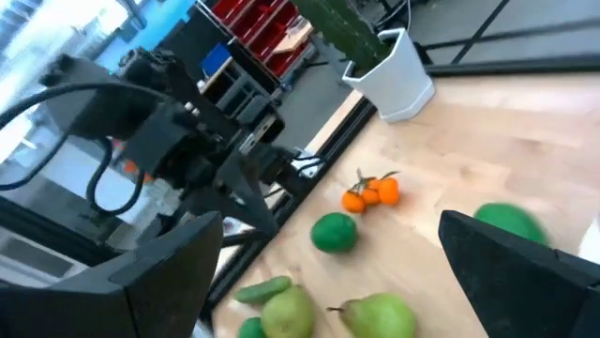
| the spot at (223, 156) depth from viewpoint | 29.3 centimetres |
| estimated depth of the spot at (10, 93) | 351.8 centimetres |
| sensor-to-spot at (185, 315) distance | 8.1 centimetres |
